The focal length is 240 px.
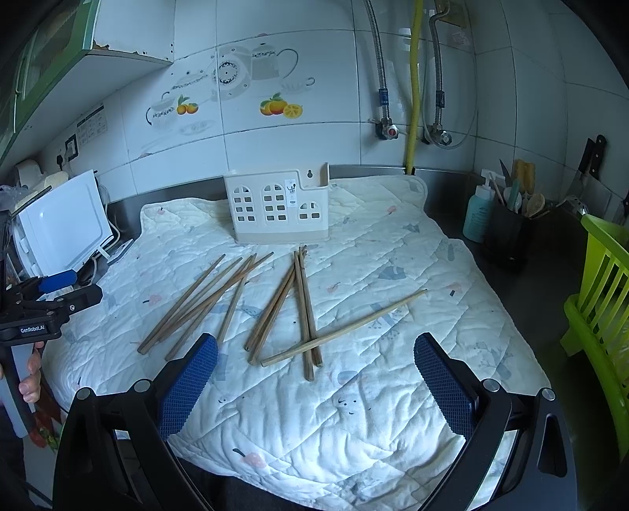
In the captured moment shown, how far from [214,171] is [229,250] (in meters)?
0.26

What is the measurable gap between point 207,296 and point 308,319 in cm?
16.5

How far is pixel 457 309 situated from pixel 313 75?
551mm

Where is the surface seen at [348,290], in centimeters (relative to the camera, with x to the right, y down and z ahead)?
(4.9, 3.3, 33.6)

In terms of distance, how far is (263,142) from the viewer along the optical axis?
1.705ft

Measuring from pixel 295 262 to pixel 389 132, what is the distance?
0.34 m

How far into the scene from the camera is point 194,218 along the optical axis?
0.58 metres

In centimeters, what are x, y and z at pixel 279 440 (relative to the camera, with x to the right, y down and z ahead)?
(-3.0, 15.2, 17.2)

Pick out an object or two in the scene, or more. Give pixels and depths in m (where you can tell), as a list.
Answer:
- green rack (598, 299)
- teal bottle (478, 214): 0.420 m
- holder (279, 206): 0.426 m

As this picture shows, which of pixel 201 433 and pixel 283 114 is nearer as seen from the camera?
pixel 201 433

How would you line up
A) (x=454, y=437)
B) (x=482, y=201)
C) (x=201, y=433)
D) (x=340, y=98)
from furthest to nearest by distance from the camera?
(x=340, y=98) → (x=482, y=201) → (x=201, y=433) → (x=454, y=437)

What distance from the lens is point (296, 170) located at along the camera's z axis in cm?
38.7

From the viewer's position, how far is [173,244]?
0.50 metres

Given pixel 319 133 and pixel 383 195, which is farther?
pixel 383 195

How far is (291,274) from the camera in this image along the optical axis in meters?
0.37

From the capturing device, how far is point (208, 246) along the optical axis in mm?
476

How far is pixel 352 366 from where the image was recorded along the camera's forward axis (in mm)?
234

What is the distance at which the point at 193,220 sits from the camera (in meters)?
0.58
